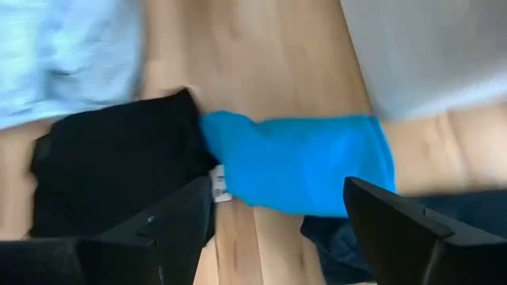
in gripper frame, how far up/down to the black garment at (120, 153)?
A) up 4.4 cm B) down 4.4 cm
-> B) down 4.4 cm
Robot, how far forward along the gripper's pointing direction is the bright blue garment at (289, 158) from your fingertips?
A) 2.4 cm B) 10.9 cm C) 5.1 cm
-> B) 10.9 cm
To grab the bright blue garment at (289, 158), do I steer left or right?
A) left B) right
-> B) right
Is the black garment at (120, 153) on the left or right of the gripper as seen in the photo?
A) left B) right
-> A) left
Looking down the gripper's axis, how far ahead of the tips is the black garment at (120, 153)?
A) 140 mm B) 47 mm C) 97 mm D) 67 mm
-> A) 140 mm
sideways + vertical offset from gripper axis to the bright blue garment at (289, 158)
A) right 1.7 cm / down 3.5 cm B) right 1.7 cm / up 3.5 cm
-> A) right 1.7 cm / down 3.5 cm
